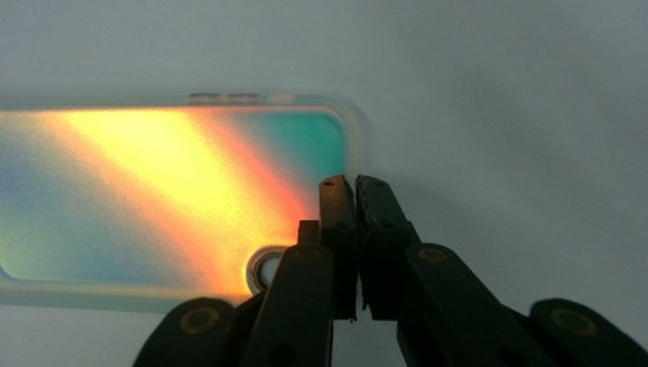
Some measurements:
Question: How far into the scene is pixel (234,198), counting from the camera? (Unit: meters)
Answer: 0.116 meters

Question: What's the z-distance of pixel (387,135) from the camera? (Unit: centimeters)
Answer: 11.0 centimeters

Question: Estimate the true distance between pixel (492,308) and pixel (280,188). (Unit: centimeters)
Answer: 7.6 centimeters

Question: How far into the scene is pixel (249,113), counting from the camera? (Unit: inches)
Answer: 4.4 inches

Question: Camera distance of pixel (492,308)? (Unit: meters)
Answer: 0.053 meters

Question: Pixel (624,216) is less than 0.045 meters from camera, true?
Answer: no

